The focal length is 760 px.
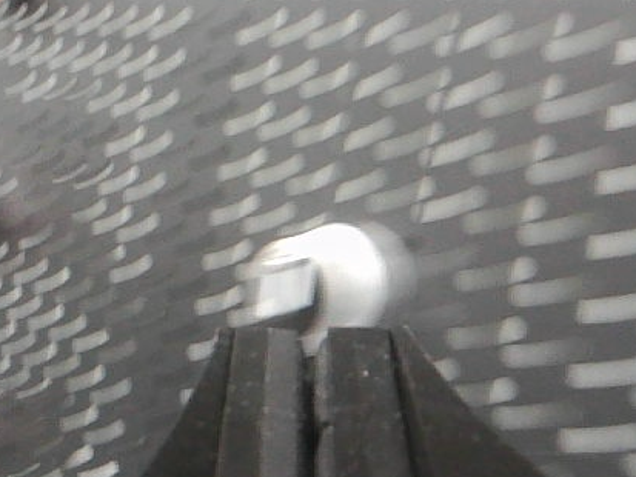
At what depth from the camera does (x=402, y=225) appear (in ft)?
0.78

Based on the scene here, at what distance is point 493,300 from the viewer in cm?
21.5

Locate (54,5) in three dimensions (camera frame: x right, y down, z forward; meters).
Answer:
(-0.122, -0.108, 0.347)

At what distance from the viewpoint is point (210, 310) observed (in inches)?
11.21

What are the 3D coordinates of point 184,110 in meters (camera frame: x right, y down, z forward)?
(-0.053, -0.051, 0.296)

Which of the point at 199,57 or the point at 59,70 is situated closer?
the point at 199,57

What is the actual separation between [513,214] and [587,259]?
0.03 meters

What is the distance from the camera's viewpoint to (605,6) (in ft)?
0.64

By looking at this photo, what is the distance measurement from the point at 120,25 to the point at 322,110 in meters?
0.11

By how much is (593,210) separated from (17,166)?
277 mm

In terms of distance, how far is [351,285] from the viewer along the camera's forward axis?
21.2 centimetres

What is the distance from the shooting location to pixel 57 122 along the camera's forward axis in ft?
1.14

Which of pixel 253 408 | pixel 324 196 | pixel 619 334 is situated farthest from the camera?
pixel 324 196

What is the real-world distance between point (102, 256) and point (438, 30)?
17.6cm

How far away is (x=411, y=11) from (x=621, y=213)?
0.09 m

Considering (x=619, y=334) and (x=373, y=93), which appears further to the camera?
(x=373, y=93)

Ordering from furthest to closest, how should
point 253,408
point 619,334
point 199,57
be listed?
point 199,57, point 619,334, point 253,408

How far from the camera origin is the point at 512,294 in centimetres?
21.1

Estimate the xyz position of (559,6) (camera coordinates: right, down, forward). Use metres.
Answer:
(0.065, -0.063, 0.204)

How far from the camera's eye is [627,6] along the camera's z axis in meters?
0.19

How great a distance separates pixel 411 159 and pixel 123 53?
0.481 feet

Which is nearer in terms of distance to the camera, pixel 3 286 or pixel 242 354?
pixel 242 354

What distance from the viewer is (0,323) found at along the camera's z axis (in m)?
0.37
